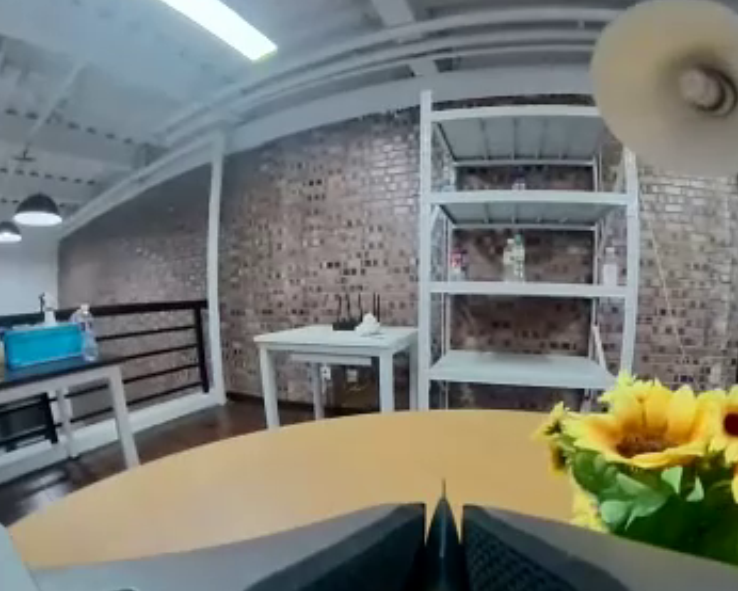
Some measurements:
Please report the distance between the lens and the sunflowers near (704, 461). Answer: 7.5 cm
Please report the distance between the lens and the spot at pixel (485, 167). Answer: 206.6 cm
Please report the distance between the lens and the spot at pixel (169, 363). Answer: 309.0 cm
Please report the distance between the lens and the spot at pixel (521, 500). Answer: 27.5 cm
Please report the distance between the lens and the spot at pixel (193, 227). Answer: 340.5 cm
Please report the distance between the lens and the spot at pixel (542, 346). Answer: 185.8 cm
